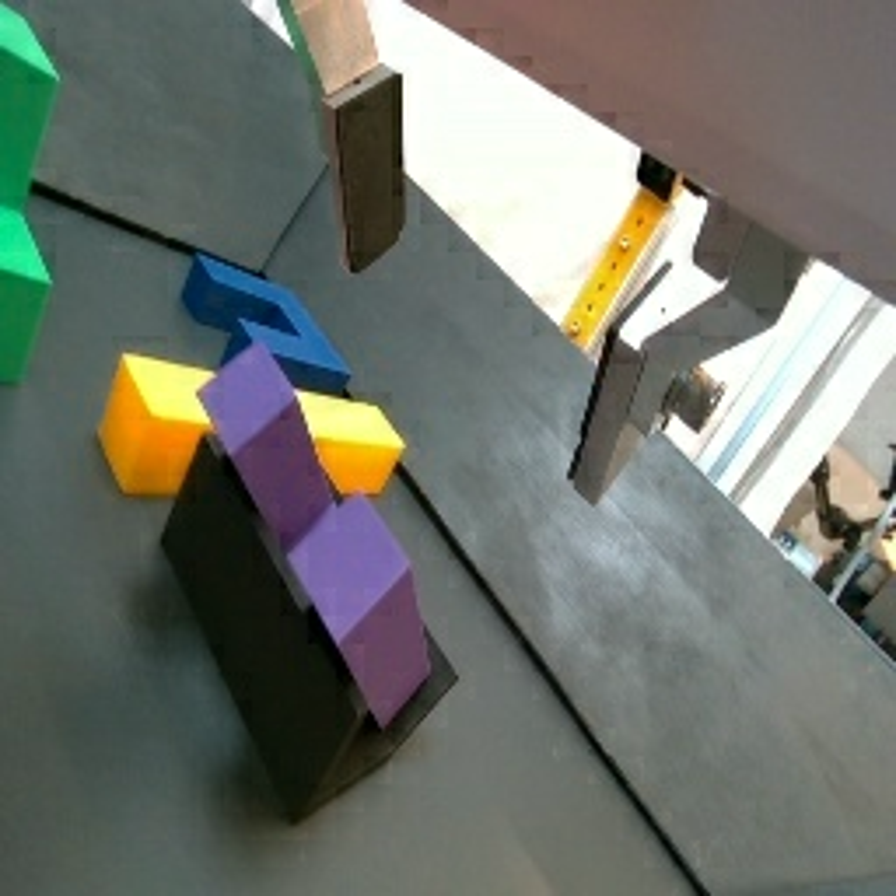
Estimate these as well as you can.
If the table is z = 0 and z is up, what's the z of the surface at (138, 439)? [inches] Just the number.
0.8

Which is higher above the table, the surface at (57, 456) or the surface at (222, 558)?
surface at (222, 558)

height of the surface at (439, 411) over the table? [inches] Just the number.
0.7

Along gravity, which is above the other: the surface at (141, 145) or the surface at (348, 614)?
surface at (348, 614)

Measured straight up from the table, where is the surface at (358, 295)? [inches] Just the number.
1.1

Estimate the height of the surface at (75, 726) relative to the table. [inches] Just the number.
0.0

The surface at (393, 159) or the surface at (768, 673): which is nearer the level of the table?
surface at (768, 673)

